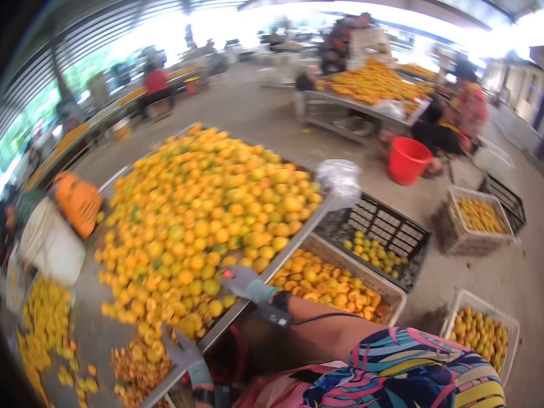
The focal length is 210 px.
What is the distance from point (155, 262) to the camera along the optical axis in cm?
56.8

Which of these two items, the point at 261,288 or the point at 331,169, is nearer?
the point at 261,288

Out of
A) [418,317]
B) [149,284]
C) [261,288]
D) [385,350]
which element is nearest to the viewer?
[385,350]

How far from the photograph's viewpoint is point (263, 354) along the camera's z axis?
548 millimetres

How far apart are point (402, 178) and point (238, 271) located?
4.231 feet

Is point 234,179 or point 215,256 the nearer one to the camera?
point 215,256

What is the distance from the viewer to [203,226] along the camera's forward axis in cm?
63.2

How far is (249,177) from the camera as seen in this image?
756 millimetres

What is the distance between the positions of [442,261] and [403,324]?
469 mm

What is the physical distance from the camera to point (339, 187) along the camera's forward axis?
0.710 m

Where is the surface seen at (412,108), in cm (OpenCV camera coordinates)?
(113.7, -82.5, 132.4)

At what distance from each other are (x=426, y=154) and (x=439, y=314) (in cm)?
105.7

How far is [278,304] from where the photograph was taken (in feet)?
1.317

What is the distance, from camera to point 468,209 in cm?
84.0

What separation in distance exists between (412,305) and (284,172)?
894 millimetres

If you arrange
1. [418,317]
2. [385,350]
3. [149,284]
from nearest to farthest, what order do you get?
1. [385,350]
2. [149,284]
3. [418,317]

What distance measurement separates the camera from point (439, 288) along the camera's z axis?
0.800 metres

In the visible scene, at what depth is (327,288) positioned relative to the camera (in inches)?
26.77

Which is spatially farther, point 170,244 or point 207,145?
point 207,145

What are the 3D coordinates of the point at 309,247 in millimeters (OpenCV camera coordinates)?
(159, 185, 869)

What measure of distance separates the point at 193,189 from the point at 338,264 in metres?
0.634

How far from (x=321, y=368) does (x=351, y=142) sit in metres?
1.714

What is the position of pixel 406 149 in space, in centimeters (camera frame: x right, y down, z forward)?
(88.3, -37.7, 114.7)
